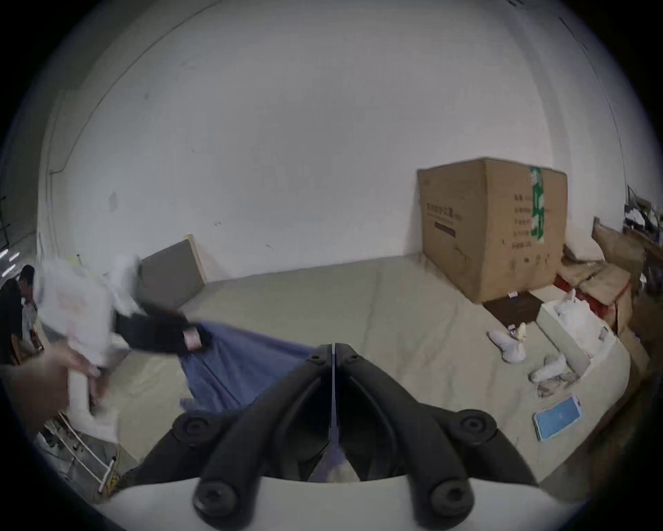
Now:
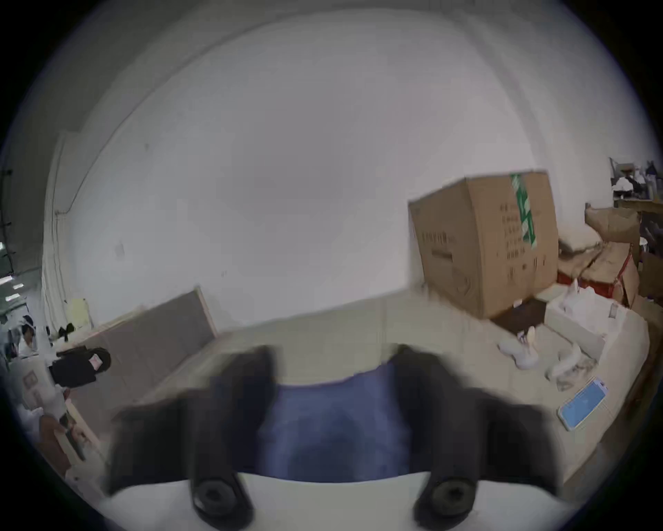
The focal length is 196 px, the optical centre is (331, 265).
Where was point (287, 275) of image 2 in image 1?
[282, 228]
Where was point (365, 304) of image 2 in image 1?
[359, 266]
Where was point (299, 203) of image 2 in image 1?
[302, 155]
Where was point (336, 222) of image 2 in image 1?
[339, 178]
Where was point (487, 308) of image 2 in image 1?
[482, 292]
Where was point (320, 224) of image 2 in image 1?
[323, 179]
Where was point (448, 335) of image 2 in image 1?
[439, 312]
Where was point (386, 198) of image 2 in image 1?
[395, 162]
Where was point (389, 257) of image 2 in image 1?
[390, 222]
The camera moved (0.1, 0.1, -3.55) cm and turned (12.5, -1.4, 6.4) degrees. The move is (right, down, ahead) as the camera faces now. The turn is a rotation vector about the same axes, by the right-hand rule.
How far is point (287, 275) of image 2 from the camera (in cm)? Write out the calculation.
In image 1: (282, 228)
Lens distortion: small
With the camera's turn undone = (282, 228) rotated by (-12.5, 1.4, -6.4) degrees = (286, 276)
Shift in x = 286 − 287 = -1 px, too small to triangulate
Depth ≈ 121.6 cm
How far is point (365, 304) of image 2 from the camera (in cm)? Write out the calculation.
In image 1: (359, 266)
Lens distortion: small
With the camera's turn undone = (359, 266) rotated by (-12.5, 1.4, -6.4) degrees = (367, 306)
Shift in x = 367 − 365 = 2 px, too small to triangulate
Depth ≈ 115.3 cm
